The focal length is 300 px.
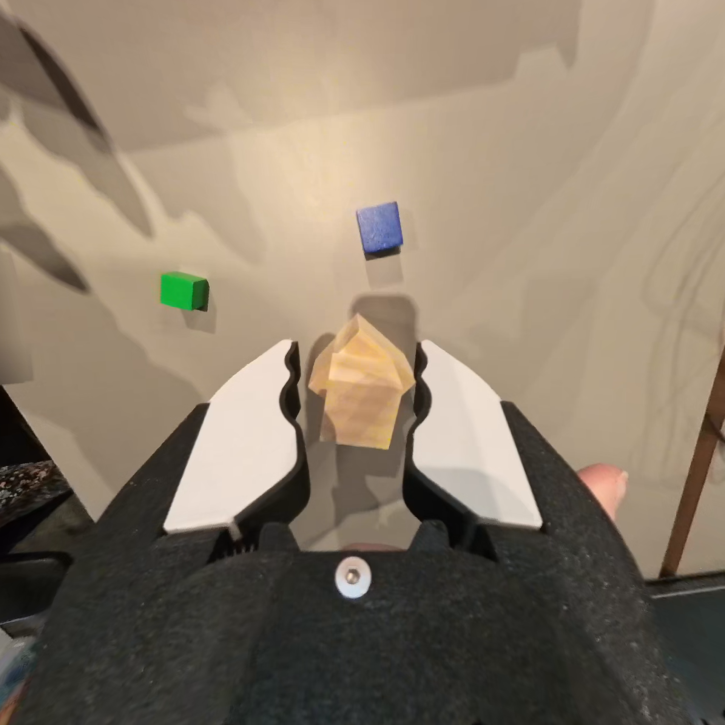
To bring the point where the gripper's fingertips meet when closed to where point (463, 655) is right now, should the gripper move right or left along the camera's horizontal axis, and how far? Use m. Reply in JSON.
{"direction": "right", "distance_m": 0.016}

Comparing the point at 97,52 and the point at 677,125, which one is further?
the point at 677,125

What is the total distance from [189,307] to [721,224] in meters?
0.377

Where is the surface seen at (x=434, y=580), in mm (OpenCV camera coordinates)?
(12, 35, 49)

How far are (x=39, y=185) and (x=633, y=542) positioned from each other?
60.9cm

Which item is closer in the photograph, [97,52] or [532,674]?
[532,674]

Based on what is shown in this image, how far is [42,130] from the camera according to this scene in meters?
0.182

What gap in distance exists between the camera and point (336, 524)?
30.8 cm

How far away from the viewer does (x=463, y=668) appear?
0.041 metres

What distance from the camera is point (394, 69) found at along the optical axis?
7.04 inches

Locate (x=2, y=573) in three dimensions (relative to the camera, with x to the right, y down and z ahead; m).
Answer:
(-0.394, 0.231, 0.333)

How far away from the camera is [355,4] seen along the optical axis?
0.550ft

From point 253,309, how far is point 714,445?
1.443 feet

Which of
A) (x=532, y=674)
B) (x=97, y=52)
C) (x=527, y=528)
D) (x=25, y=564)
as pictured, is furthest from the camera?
(x=25, y=564)

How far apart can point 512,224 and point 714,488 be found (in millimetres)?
353

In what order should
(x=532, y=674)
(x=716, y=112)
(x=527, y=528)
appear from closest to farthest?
(x=532, y=674) < (x=527, y=528) < (x=716, y=112)

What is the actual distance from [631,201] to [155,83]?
31.1 cm

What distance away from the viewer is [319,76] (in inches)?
7.02

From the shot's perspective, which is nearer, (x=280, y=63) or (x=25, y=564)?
(x=280, y=63)

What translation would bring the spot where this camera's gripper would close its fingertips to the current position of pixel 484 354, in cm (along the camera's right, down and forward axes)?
(10.1, 0.2, 10.3)

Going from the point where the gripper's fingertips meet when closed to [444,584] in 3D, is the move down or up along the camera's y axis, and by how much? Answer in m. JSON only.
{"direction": "down", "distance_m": 0.044}

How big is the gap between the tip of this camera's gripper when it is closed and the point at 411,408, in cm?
13.6

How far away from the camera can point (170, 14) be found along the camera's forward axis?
166 millimetres

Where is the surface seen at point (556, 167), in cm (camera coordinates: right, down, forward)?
(12.8, -12.8, 20.0)

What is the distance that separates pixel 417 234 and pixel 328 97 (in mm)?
96

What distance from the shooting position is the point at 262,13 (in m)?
0.168

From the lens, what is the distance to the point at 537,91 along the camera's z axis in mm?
185
